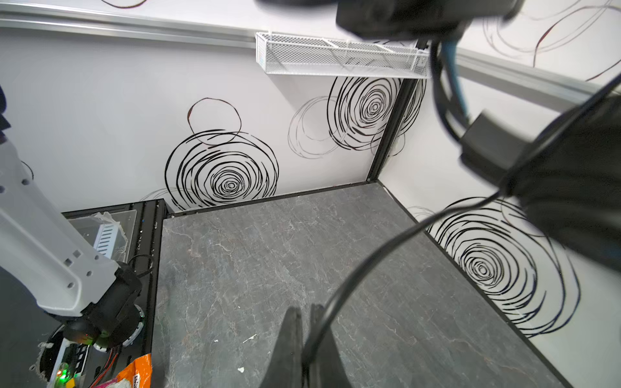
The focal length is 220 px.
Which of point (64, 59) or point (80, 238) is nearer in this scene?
point (80, 238)

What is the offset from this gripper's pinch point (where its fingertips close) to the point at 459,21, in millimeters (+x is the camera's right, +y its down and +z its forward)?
(79, -131, 14)

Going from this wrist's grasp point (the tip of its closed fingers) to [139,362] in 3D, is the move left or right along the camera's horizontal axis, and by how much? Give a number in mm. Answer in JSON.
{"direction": "left", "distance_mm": 242}

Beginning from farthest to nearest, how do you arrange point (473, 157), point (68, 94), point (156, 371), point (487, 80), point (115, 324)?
1. point (487, 80)
2. point (68, 94)
3. point (156, 371)
4. point (115, 324)
5. point (473, 157)

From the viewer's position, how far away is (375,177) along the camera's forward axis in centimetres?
86.9

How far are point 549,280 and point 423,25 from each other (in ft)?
2.044

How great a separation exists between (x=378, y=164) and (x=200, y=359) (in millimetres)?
754

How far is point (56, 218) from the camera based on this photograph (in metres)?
0.231

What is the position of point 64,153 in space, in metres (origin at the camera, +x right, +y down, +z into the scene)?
(-0.510, -0.080, 0.463)

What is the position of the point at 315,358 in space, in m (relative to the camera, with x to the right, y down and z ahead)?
(0.004, 0.046, 0.065)

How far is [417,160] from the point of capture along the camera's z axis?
71.8cm

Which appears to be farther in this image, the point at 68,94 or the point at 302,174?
the point at 302,174

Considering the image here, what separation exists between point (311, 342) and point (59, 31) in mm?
556

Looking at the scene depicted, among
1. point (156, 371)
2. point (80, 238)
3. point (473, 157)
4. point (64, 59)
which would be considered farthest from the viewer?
point (64, 59)

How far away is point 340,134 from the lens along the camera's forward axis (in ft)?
2.318

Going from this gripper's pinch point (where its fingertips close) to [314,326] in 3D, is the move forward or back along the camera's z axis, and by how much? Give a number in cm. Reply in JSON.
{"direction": "back", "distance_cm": 1.7}

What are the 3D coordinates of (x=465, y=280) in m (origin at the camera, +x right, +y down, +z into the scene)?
(0.417, 0.211, 0.558)

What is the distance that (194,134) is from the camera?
21.23 inches

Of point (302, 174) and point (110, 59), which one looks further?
point (302, 174)

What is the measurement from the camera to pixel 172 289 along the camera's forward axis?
443 millimetres

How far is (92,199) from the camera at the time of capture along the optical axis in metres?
0.540

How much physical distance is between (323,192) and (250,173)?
244 mm

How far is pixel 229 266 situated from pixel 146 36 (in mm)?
446

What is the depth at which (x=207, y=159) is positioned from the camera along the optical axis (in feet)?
1.939

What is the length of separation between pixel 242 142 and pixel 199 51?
0.213 metres

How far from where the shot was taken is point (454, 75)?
149 mm

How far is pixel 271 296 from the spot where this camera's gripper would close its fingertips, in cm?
40.2
